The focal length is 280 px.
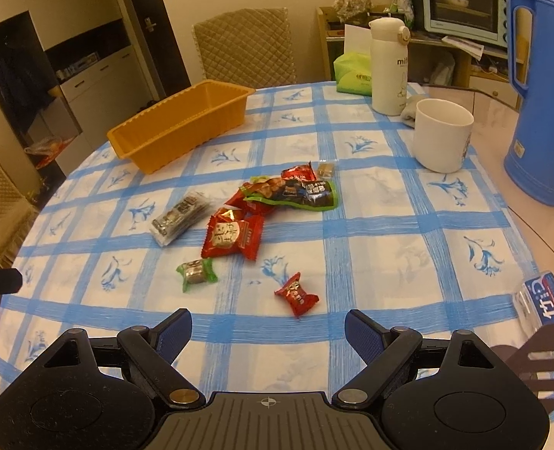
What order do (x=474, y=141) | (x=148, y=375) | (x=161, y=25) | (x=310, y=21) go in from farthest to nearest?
(x=161, y=25), (x=310, y=21), (x=474, y=141), (x=148, y=375)

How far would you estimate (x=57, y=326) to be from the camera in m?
0.281

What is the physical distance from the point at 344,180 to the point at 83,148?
2.450 meters

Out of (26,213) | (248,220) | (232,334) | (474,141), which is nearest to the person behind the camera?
(232,334)

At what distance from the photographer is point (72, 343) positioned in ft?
0.219

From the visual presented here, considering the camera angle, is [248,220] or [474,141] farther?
[474,141]

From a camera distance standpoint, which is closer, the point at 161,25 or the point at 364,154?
the point at 364,154

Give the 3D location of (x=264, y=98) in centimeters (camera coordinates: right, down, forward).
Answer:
(-2.7, -29.7, 62.5)

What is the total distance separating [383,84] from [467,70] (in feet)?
2.565

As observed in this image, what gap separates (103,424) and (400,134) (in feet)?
1.641

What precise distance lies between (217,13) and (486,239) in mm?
1477

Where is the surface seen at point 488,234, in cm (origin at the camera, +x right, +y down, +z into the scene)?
(24.9, 0.6, 27.1)

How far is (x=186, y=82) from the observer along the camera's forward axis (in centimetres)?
293.0

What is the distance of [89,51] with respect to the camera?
201.1 cm

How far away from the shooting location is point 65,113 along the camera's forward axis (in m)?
1.773

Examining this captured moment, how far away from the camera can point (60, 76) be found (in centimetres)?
176.1

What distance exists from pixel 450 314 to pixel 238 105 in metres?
0.470

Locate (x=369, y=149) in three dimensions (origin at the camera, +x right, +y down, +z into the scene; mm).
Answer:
(142, -117, 415)

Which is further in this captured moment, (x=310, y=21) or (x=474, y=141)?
(x=310, y=21)

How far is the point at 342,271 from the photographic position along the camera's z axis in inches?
10.87

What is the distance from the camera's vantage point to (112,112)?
7.560 ft

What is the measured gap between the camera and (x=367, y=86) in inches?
21.12

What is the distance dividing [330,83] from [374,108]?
18.6cm
